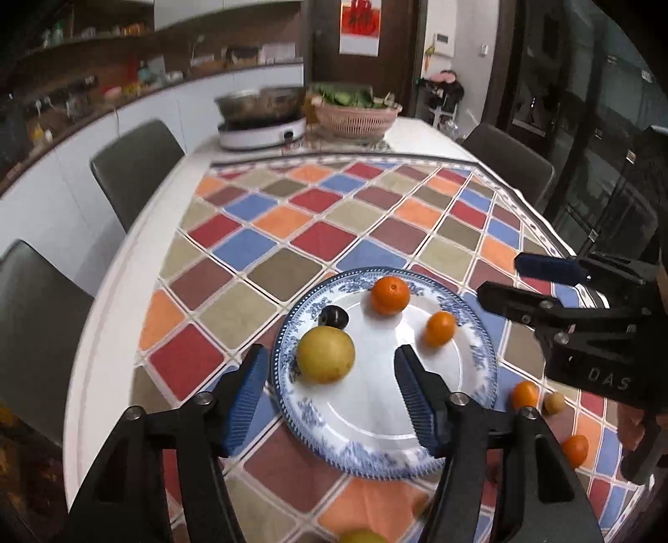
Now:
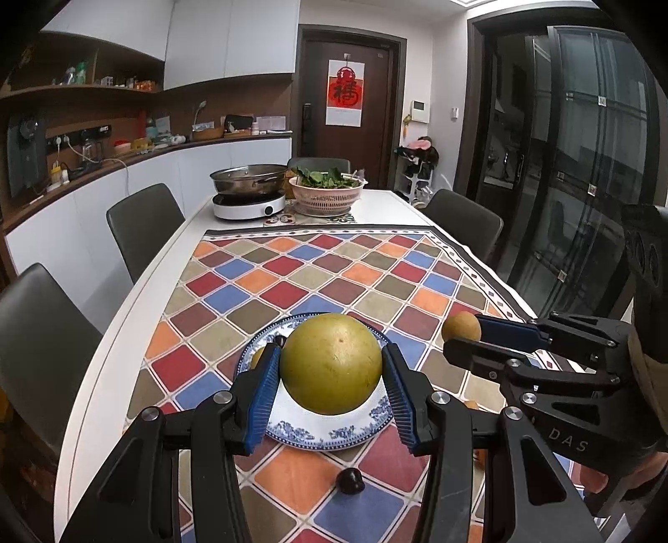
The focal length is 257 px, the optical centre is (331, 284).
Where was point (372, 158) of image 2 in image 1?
[391, 88]
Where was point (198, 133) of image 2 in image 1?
[196, 67]
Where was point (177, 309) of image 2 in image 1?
[178, 269]
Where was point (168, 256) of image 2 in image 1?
[164, 199]
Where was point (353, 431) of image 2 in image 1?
hidden
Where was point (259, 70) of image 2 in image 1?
out of view
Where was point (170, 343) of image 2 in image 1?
[171, 322]
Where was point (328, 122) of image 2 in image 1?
[342, 51]
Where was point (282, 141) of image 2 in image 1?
[293, 69]
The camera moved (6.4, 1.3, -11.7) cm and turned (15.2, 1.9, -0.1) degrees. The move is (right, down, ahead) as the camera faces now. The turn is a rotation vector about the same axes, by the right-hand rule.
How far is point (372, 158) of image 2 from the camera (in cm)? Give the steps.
In image 1: (391, 88)
Lens distortion: too large to triangulate
Depth by eye ≈ 223.8 cm
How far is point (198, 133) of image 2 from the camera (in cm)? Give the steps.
In image 1: (196, 67)
Lens distortion: too large to triangulate
Depth by eye ≈ 155.0 cm
